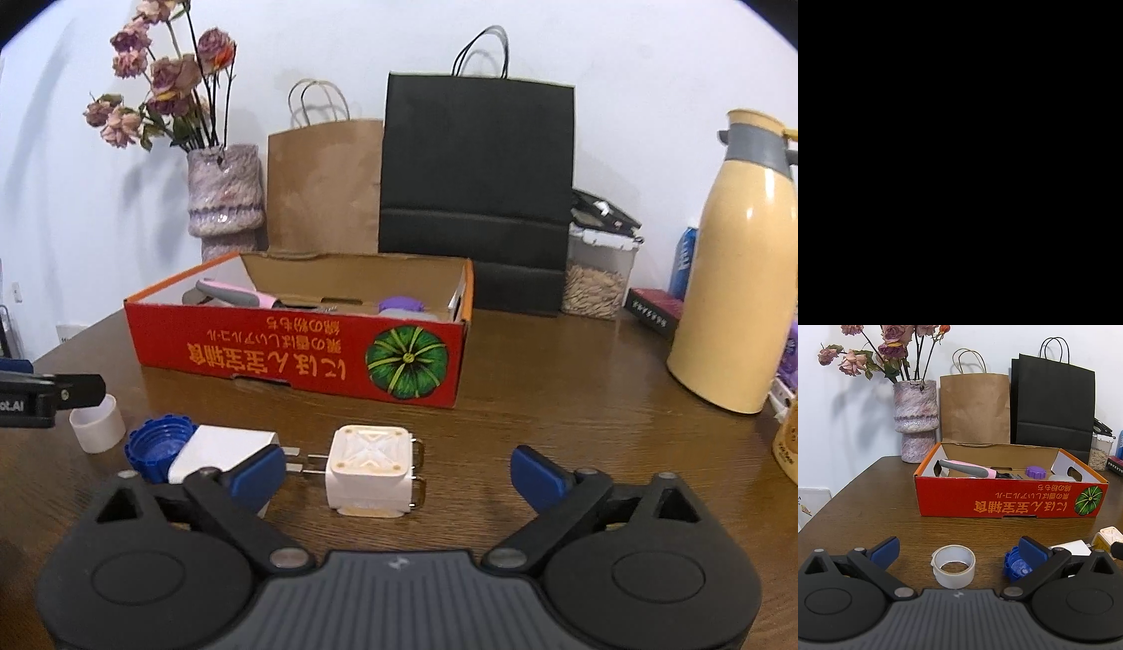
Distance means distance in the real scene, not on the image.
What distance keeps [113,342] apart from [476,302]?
0.49 metres

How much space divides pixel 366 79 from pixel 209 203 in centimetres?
31.7

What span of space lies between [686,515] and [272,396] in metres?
0.28

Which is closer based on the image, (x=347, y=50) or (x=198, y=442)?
(x=198, y=442)

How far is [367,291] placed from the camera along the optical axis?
479 millimetres

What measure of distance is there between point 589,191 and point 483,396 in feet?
1.41

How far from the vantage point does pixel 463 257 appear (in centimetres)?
47.0

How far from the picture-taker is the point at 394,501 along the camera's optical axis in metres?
0.18

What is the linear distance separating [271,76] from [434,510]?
2.284ft

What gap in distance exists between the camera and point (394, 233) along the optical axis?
473 mm

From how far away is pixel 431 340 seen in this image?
0.25m

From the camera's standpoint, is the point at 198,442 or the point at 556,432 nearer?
the point at 198,442

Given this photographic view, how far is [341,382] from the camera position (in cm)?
28.0

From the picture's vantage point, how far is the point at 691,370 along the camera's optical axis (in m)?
0.30

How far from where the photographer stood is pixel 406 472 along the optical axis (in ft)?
0.56

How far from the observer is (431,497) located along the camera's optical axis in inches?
7.80

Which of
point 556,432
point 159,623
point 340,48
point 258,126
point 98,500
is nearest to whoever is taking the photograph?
point 159,623

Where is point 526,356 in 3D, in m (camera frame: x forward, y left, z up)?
(0.365, -0.128, 0.005)

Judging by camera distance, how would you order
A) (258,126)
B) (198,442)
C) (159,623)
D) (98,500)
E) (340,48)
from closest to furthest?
(159,623) < (98,500) < (198,442) < (340,48) < (258,126)

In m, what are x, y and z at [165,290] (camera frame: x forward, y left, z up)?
(0.343, 0.259, 0.077)

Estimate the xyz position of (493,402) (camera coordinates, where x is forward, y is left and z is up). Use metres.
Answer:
(0.288, -0.074, -0.033)

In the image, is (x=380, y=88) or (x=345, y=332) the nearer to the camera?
(x=345, y=332)

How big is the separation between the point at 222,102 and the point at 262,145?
0.14m
